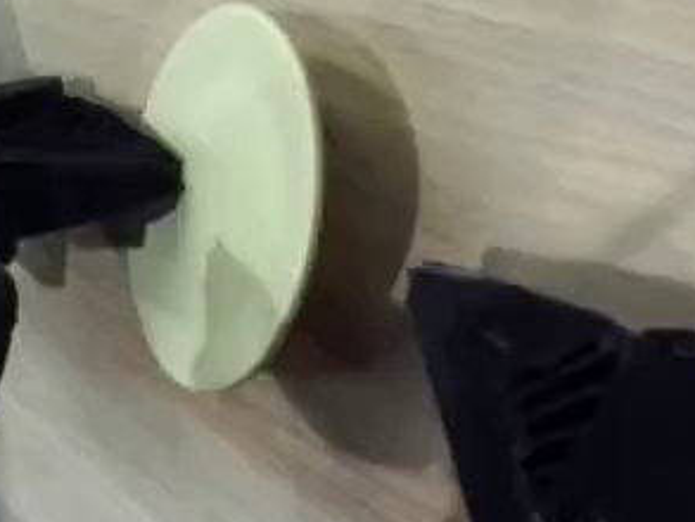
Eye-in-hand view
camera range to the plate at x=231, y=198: 25.2 centimeters
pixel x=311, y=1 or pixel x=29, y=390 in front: pixel x=311, y=1
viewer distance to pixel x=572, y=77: 22.6 centimeters
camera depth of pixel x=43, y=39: 32.8 centimeters
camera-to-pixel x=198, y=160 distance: 26.8 centimeters
